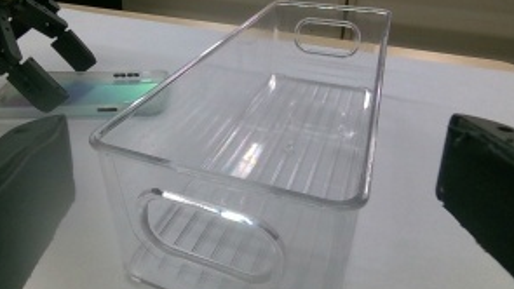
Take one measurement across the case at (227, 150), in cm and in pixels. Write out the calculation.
Actual size ≈ 9.8 cm
Edge pixels: (93, 135), (371, 168)
Size in the image = √((371 - 93)² + (168 - 135)²) = 280 px
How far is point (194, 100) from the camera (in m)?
0.214
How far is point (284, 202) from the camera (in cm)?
11.5
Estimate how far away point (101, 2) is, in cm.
139.8
